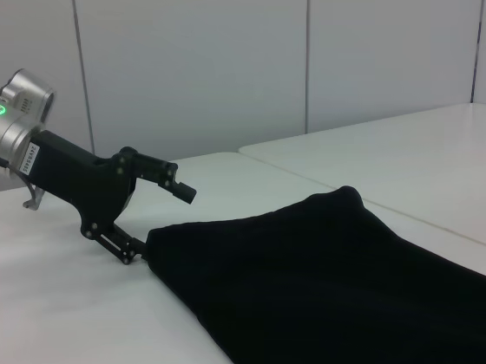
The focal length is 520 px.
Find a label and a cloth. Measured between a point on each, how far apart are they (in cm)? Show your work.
Label: at (33, 149), depth ≈ 45.6 cm
Cloth: at (307, 290), depth ≈ 41.9 cm
Offset in the image plane ≈ 25.7 cm
Depth offset = 45.6 - 41.9 = 3.7 cm
Distance = sqrt(offset in the image plane^2 + depth offset^2) = sqrt(25.7^2 + 3.7^2) = 26.0 cm
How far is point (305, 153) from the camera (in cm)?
82.6
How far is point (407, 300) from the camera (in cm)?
39.9
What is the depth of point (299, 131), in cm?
99.4
